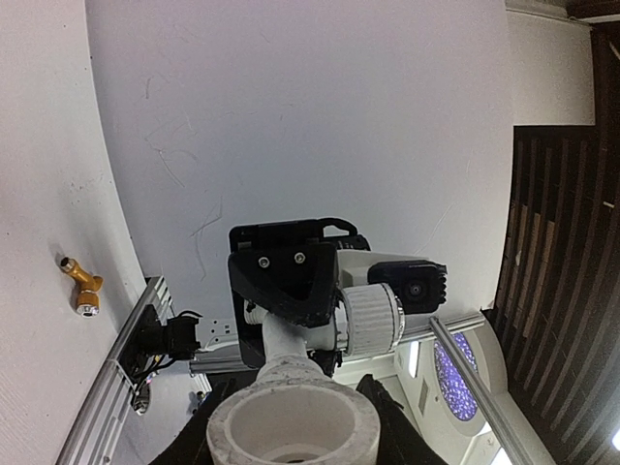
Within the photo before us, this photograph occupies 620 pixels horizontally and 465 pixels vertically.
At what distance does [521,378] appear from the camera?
213.0 cm

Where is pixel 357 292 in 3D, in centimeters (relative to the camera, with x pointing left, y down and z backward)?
(-2.8, 3.3, -16.2)

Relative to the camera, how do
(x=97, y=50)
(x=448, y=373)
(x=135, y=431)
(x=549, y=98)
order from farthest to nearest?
(x=448, y=373) > (x=549, y=98) > (x=97, y=50) > (x=135, y=431)

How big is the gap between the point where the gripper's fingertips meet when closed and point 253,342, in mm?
99

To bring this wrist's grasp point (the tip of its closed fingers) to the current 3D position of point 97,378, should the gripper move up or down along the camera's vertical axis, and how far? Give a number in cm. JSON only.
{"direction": "down", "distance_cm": 21.0}

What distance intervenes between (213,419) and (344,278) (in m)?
0.165

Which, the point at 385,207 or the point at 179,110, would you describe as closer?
the point at 179,110

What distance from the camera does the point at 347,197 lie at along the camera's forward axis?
28.98 inches

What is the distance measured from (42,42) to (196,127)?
366mm

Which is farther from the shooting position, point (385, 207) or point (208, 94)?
point (385, 207)

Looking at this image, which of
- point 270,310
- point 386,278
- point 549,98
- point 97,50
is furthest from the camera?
point 549,98

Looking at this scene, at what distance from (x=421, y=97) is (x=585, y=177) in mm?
1518

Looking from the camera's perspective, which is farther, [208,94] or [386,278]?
[208,94]

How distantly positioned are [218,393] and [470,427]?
12.218 feet

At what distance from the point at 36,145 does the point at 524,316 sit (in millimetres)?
2915

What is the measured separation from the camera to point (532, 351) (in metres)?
2.018

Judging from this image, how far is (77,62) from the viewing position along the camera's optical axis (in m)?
0.489

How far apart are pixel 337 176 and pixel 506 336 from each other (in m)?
2.650

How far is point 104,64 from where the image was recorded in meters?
0.571

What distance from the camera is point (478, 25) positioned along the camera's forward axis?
0.596 meters

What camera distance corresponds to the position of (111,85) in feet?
1.946

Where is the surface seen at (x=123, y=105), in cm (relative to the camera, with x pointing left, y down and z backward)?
(38.9, -26.5, -61.4)

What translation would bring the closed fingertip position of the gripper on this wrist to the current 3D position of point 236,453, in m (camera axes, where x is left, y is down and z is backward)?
(0.014, -0.004, 0.036)

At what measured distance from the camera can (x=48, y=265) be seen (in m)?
0.393

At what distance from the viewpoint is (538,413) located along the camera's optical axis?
1852mm

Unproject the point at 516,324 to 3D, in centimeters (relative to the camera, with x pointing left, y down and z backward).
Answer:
(-177.7, 80.4, -225.1)

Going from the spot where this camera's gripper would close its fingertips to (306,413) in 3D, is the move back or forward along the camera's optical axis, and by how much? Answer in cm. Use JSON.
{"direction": "back", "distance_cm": 2.1}
